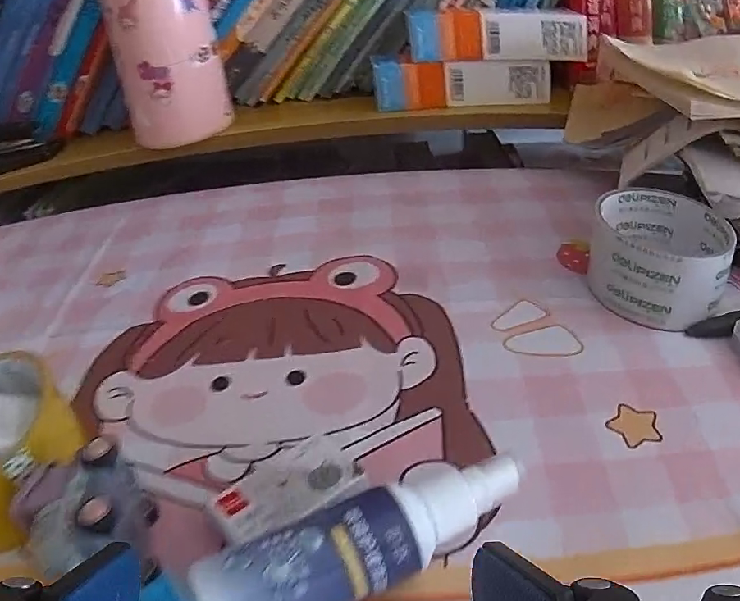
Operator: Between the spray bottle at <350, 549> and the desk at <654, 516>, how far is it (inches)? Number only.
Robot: 4.7
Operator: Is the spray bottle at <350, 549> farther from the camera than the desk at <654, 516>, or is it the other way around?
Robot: desk
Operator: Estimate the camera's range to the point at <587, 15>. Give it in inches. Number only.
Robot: 18.5
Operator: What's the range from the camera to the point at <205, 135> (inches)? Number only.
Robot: 18.9
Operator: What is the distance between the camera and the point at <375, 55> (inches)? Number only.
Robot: 19.9
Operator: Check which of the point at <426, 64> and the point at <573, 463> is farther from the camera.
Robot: point at <426, 64>
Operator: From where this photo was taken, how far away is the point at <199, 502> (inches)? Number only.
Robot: 8.9
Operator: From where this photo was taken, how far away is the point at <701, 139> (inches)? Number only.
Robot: 13.5
